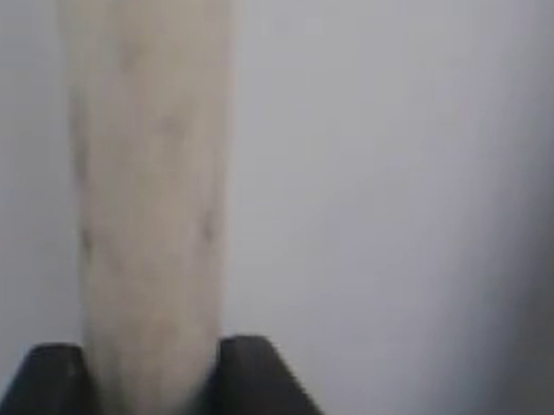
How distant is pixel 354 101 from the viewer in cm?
11.3

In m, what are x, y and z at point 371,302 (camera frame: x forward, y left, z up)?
(0.125, -0.011, -0.011)

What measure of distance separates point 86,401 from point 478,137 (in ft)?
0.15

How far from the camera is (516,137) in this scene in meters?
0.11

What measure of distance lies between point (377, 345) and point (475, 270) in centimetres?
1.7

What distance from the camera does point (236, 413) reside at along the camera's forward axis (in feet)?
0.33

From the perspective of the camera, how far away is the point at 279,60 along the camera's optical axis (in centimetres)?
11.4

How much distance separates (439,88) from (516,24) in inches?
0.41

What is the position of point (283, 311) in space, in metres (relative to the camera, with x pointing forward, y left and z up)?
(0.131, -0.001, -0.013)

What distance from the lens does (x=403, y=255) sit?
0.12m

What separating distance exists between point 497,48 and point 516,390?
0.04 meters

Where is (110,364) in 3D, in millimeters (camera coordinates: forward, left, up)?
(106, 17, -16)

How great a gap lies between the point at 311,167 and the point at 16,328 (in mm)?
62

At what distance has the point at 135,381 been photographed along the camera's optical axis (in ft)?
0.35

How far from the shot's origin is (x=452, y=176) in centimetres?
11.3

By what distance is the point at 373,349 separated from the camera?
128 millimetres

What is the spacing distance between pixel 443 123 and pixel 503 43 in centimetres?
1.1

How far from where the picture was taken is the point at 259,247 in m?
0.13
